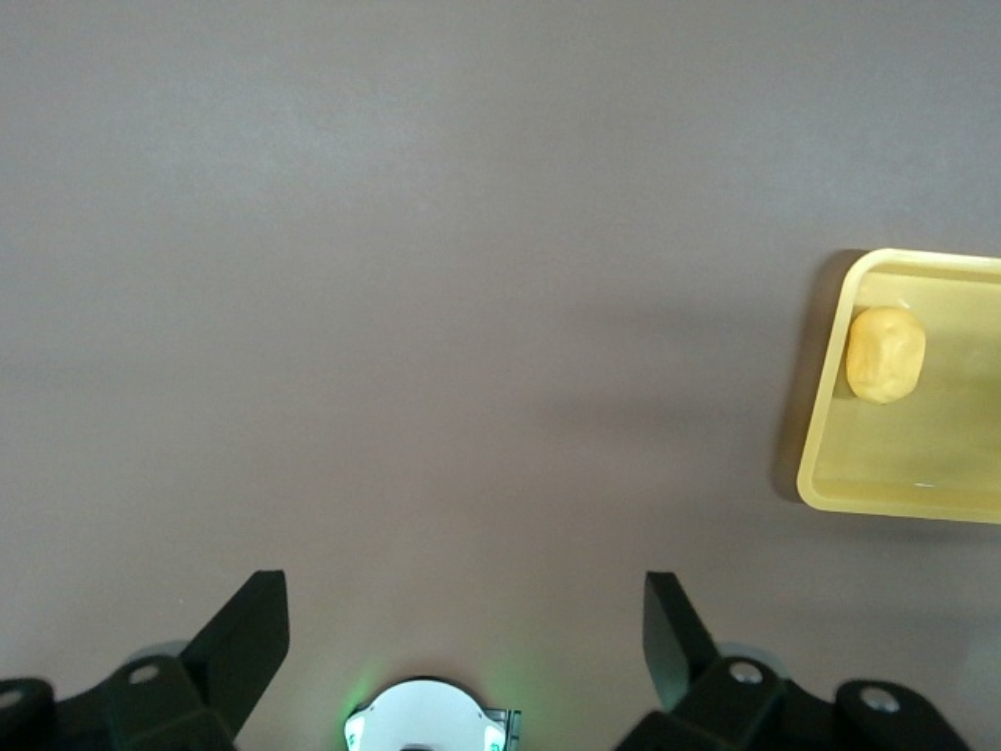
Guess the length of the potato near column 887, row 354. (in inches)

About 3.7 inches.

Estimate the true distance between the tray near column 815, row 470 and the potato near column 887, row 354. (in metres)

About 0.139 metres.

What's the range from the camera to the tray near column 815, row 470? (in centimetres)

About 61.9 centimetres.

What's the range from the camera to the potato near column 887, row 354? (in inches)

About 21.6 inches.

